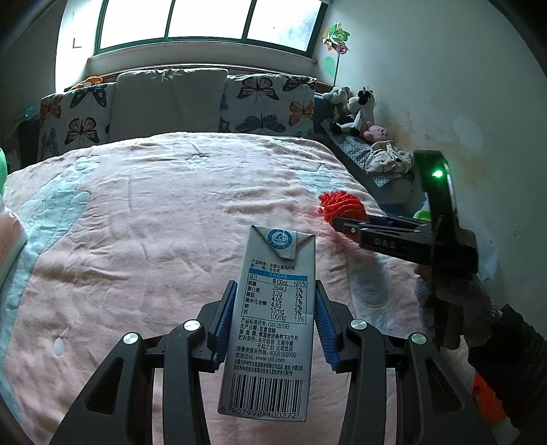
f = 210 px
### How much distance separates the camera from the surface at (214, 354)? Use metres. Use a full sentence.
Seen from the camera, the surface at (214, 354) lies at a depth of 0.070 m.

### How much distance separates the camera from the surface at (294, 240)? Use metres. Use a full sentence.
Seen from the camera, the surface at (294, 240) lies at a depth of 0.122 m.

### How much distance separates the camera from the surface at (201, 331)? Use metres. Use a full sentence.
Seen from the camera, the surface at (201, 331) lies at a depth of 0.074 m.

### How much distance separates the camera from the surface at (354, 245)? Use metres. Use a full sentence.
Seen from the camera, the surface at (354, 245) lies at a depth of 0.281 m.

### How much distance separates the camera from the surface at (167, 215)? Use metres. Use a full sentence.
Seen from the camera, the surface at (167, 215) lies at a depth of 0.242 m.

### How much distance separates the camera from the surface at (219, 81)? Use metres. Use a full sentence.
Seen from the camera, the surface at (219, 81) lies at a depth of 0.808 m.

